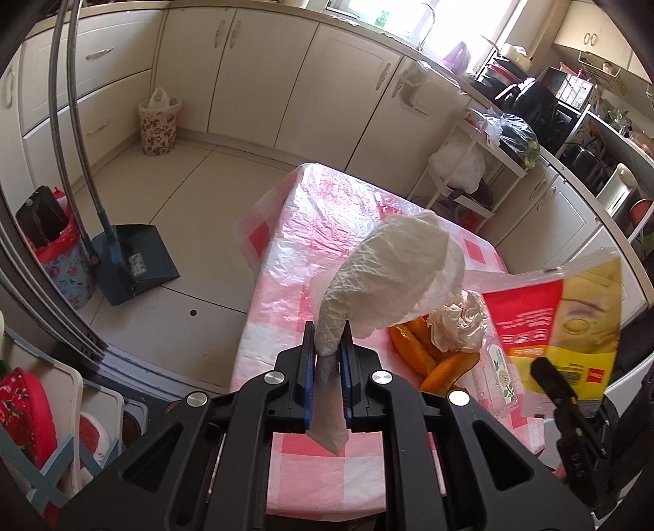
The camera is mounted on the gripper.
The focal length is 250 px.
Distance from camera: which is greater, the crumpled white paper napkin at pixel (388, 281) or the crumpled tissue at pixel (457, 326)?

I'd go with the crumpled tissue.

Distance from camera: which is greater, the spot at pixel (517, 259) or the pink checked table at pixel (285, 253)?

I'd go with the spot at pixel (517, 259).

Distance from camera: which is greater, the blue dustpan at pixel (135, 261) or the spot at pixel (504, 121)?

I'd go with the spot at pixel (504, 121).

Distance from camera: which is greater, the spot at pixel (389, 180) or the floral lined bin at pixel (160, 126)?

I'd go with the spot at pixel (389, 180).

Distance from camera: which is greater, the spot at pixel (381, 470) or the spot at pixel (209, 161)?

I'd go with the spot at pixel (209, 161).

